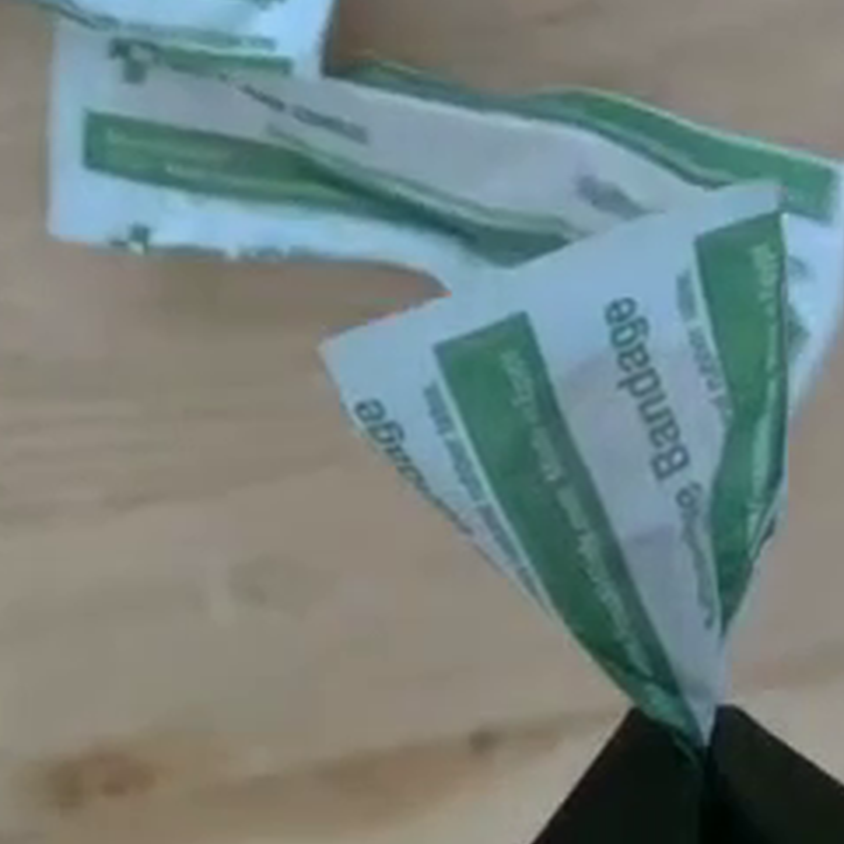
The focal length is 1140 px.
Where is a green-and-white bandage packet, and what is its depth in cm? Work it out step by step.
Location: (569, 397)
Endpoints: (546, 256), (717, 708)
Size in the image = √((717 − 546)² + (708 − 256)²) = 483 px
True size ≈ 4.3 cm
Depth = focal length × true size ÷ size in the image = 1140 × 4.3 ÷ 483 = 10.1 cm
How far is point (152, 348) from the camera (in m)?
0.135
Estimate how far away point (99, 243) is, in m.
0.123
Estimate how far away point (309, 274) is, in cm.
13.3
